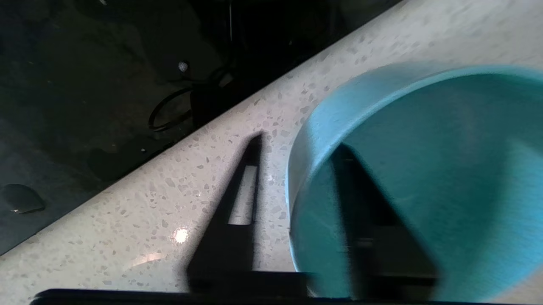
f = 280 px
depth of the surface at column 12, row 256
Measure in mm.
~150 millimetres

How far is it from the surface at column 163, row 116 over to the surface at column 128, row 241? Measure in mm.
~76 millimetres

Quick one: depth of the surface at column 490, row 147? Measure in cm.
~12.7 centimetres

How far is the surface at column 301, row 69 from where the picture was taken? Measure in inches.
~4.8 inches

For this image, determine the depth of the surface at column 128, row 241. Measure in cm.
~15.1 centimetres

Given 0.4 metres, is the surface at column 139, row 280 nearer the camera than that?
yes

